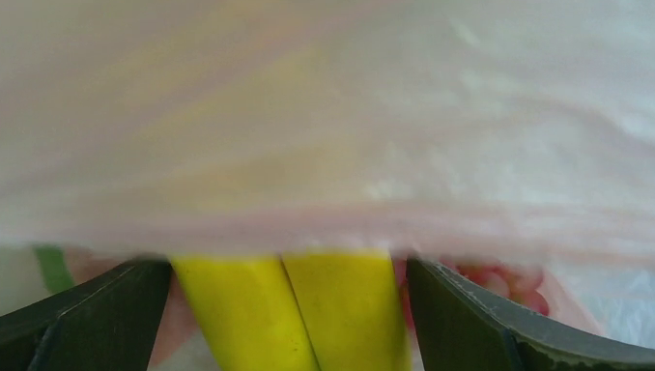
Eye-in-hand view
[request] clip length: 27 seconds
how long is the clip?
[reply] 27 seconds
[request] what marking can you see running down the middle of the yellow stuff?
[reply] there's a thin dark line running down between the two yellow parts.
[request] distance from the yellow banana at (299, 334) to the spot at (148, 216)? Answer in a sentence.
[reply] Measured in 3D, the distance from the yellow banana at (299, 334) to the spot at (148, 216) is 2.6 inches.
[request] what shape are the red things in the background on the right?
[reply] they look small and round.
[request] Which one is more distant from the lens: the spot at (244, 304) or the spot at (253, 154)? Answer in a sentence.
[reply] Between the spot at (244, 304) and the spot at (253, 154), the one lying at greater depth is the spot at (253, 154).
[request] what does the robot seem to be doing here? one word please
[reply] grasping
